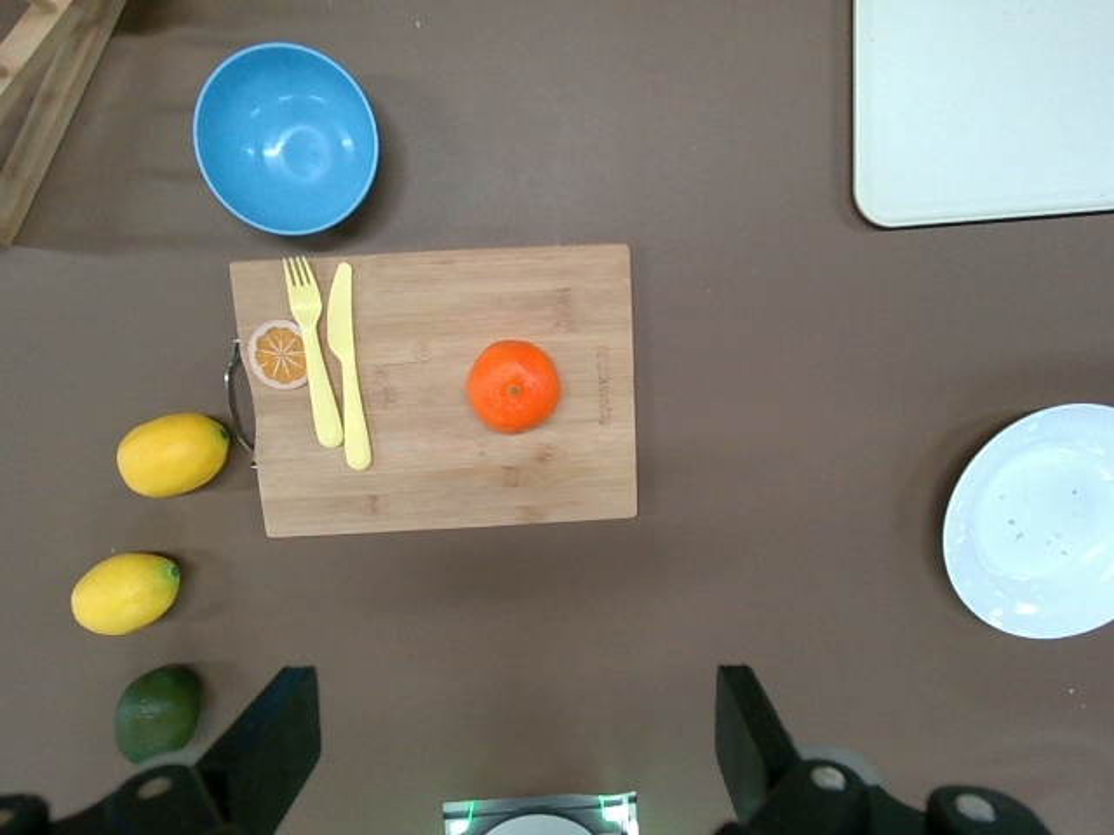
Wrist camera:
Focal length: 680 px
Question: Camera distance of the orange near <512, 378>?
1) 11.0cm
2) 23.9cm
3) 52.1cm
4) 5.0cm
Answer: 3)

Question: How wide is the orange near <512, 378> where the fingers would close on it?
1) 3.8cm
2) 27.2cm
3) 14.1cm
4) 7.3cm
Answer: 4)

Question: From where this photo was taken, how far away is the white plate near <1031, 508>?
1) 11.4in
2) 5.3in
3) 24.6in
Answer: 3)

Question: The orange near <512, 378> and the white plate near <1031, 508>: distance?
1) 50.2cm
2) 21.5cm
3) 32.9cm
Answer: 1)

